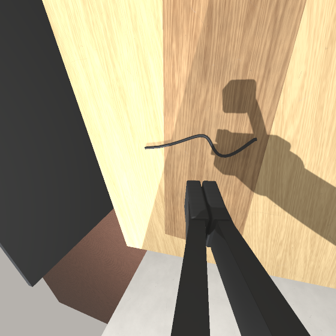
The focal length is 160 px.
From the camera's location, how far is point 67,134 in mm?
606

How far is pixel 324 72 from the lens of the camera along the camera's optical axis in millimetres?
227

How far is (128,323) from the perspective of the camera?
48.5 cm

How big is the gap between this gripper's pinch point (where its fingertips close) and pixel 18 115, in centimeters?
61.9

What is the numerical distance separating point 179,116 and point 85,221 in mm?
616

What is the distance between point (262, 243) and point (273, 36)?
40.3 centimetres

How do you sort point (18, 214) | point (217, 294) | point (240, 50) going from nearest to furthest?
point (240, 50)
point (18, 214)
point (217, 294)

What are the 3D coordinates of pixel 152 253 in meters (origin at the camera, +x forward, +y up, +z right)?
(0.703, -0.382, -0.068)

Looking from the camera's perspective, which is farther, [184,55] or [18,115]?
[18,115]

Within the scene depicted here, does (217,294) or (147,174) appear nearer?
(147,174)

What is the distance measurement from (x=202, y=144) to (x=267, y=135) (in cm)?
11.7

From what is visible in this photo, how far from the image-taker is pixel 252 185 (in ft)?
1.067

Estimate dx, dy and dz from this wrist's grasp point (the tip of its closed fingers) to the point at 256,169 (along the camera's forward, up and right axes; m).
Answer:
(0.221, 0.012, 0.156)

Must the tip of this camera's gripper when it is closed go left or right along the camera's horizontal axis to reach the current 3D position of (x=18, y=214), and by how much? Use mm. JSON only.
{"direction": "left", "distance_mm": 457}

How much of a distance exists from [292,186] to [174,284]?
51.4cm

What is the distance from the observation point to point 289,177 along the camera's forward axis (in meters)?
0.297

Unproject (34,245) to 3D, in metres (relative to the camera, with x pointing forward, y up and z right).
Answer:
(0.500, -0.247, -0.423)

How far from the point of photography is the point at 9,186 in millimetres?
445

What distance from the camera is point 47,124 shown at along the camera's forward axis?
21.29 inches

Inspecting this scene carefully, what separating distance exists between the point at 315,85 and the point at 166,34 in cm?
25.1

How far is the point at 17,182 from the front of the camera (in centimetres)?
46.1

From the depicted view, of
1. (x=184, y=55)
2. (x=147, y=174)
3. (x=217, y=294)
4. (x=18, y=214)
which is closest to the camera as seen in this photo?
(x=184, y=55)

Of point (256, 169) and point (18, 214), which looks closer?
point (256, 169)

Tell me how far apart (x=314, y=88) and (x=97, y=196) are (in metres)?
0.785

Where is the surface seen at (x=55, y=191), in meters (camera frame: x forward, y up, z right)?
(0.561, -0.084, -0.401)

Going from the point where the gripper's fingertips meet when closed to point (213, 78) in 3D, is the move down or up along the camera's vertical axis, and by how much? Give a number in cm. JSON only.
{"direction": "up", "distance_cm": 17.1}

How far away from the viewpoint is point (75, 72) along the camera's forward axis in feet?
1.189
